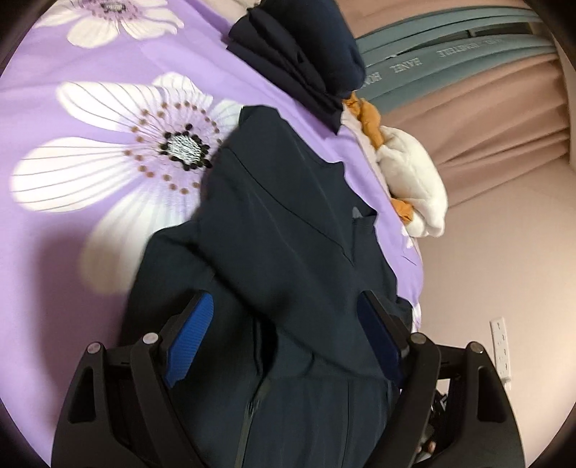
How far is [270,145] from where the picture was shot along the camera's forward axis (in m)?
0.207

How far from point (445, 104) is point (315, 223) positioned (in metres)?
1.281

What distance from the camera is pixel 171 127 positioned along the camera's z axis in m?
0.155

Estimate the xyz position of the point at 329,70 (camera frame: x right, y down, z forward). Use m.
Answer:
(0.080, -0.319, 0.338)

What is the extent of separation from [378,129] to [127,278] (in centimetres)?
81.2

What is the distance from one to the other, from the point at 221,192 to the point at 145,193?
0.057 meters

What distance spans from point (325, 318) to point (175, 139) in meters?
0.203

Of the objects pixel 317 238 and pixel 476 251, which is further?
pixel 476 251

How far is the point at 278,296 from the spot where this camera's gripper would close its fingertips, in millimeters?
37

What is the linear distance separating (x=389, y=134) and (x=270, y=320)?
74.0 cm

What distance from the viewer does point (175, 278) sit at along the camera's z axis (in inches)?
4.93

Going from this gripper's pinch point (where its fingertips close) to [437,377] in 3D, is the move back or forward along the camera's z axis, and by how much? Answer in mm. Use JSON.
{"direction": "back", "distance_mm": 84}

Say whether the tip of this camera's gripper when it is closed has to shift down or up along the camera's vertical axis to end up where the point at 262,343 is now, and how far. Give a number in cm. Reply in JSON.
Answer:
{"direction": "down", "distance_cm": 5.0}

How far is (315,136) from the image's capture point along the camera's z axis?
1.360ft

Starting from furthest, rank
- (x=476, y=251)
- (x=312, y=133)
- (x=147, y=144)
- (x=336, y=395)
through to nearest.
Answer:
(x=476, y=251) → (x=312, y=133) → (x=336, y=395) → (x=147, y=144)

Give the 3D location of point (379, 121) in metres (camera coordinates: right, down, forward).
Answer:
(0.340, -0.428, 0.704)

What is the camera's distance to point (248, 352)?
5.70 inches

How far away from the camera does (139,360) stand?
0.053 m

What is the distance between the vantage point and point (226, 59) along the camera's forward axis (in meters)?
0.253

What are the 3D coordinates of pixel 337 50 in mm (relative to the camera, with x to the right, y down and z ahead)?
(95, -355, 309)

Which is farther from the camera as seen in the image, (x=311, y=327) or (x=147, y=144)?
(x=311, y=327)

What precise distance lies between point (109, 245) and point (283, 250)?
12.9cm

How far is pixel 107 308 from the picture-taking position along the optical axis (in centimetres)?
8.7

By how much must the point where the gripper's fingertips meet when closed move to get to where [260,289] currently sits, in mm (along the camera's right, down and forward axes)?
(-21, 4, 26)

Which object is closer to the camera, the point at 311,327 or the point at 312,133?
the point at 311,327

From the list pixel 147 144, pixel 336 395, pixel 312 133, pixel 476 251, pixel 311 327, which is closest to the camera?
pixel 147 144

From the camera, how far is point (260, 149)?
7.78 inches
